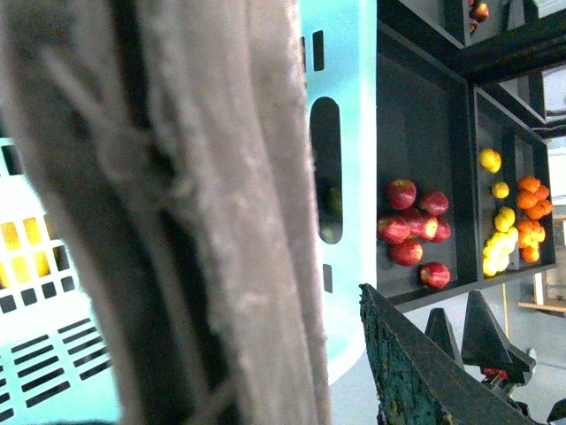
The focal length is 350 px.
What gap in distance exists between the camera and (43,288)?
10.71 inches

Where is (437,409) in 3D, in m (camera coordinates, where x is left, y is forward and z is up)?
(-0.027, 0.061, -0.033)

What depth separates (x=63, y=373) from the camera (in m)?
0.258

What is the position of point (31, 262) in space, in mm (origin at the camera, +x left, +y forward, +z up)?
(190, 264, -34)

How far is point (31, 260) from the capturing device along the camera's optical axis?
0.868 feet

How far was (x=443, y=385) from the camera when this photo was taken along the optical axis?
0.064m

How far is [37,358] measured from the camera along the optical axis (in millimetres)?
255

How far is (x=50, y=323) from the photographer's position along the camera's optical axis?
0.268m

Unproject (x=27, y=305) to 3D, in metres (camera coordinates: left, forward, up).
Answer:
(0.190, 0.261, -0.066)

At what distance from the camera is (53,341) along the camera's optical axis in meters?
0.265

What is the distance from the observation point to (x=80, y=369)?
0.867ft

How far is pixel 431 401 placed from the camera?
0.063 meters
